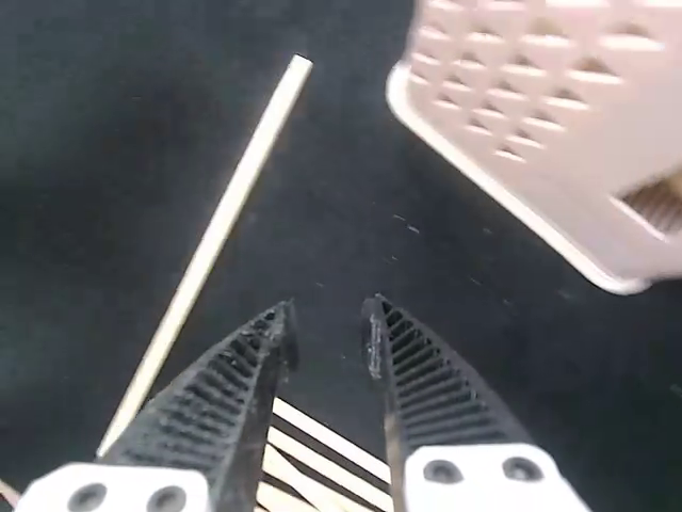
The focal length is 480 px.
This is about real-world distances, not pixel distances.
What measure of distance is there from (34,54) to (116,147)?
2.42 inches

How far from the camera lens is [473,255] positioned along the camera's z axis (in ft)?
0.71

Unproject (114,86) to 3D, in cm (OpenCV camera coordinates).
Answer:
(-11.3, -8.0, 22.8)

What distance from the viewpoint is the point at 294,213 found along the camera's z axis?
8.56 inches

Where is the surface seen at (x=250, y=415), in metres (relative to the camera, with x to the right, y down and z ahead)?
(-0.021, 0.032, 0.097)

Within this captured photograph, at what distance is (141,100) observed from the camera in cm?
22.7

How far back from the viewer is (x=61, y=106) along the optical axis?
0.23m

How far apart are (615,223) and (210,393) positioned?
15.4 centimetres

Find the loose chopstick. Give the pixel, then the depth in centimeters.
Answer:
(214, 240), 21.5 centimeters

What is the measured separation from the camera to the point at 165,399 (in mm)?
94

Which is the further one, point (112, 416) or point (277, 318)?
point (112, 416)

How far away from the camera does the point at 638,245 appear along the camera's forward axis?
0.18 meters

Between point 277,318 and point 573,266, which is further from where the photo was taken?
point 573,266

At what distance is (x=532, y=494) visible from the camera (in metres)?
0.07

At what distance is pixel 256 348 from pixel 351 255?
10.6 cm

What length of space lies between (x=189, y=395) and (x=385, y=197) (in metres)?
0.14

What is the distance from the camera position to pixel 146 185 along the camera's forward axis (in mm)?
222
